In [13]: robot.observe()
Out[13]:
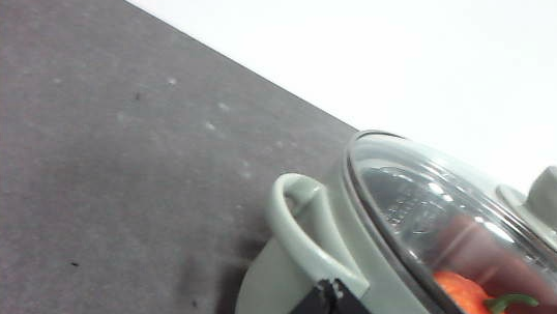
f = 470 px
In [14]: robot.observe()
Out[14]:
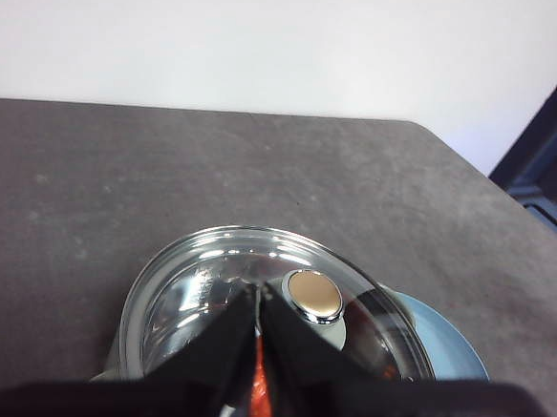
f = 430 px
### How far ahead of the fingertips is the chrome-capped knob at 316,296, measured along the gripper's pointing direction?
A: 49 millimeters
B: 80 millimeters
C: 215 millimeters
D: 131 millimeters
D

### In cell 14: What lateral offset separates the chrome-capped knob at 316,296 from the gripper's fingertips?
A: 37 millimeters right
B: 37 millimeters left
A

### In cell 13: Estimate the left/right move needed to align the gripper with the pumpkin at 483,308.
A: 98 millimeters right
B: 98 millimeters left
A

